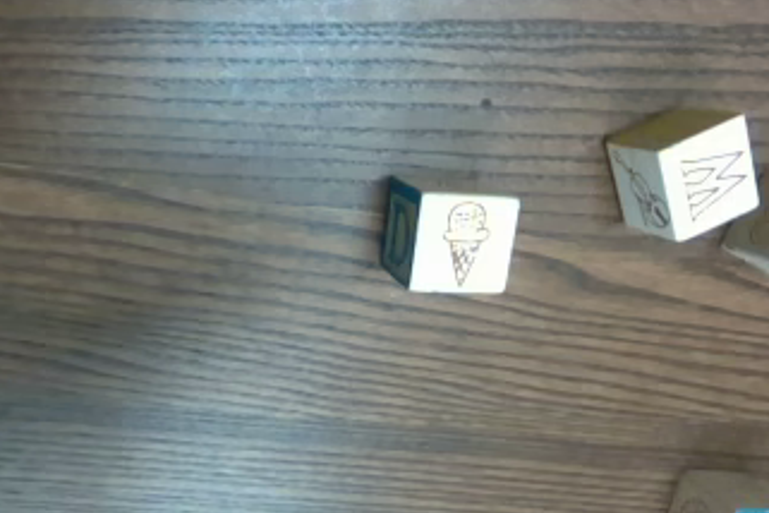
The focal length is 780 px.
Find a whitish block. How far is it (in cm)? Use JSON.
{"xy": [683, 159], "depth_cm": 22.9}
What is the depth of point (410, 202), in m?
0.228
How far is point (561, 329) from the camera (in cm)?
27.5
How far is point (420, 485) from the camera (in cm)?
28.5
